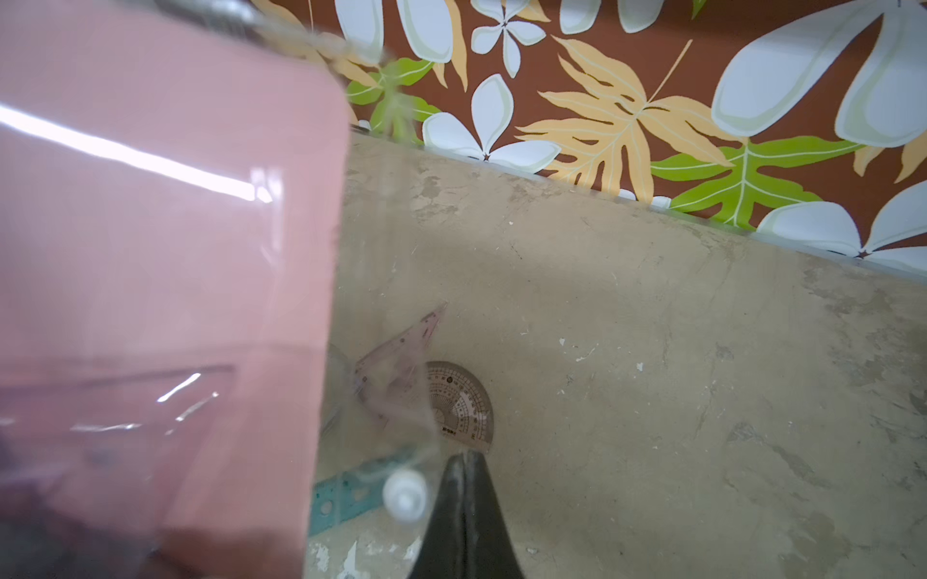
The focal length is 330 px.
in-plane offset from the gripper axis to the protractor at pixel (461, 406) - left 0.1 cm, then down 12.1 cm
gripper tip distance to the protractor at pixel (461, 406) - 18.9 cm
